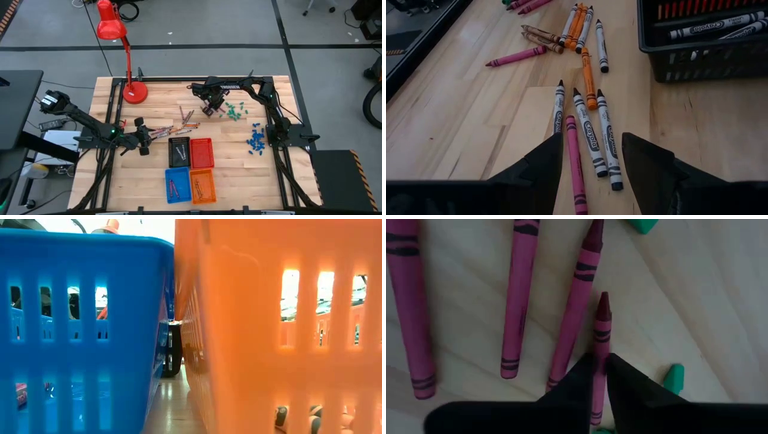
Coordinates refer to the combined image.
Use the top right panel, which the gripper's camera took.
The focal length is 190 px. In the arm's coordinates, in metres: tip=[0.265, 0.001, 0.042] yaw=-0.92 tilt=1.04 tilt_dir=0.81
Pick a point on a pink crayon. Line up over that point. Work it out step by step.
Pink crayon: at (576, 161)
Where the gripper would land: (607, 170)
Gap right in the image ≈ -0.025 m
Gap up in the image ≈ 0.010 m
Image right, in the arm's axes = (cos(yaw), sin(yaw)) = (cos(-0.92), sin(-0.92)) = (0.606, -0.796)
Image up, in the arm's axes = (-sin(yaw), cos(yaw)) = (0.796, 0.606)
Move = gap right × image right + gap up × image up = -0.025 × (0.606, -0.796) + 0.010 × (0.796, 0.606) = (-0.007, 0.026) m
Target = tip + move = (0.265, 0.001) + (-0.007, 0.026) = (0.258, 0.027) m
Length of the move = √((-0.007)² + 0.026²) = 0.027 m
Lined up already (within 0.02 m)? 0.027 ≥ 0.02, so no
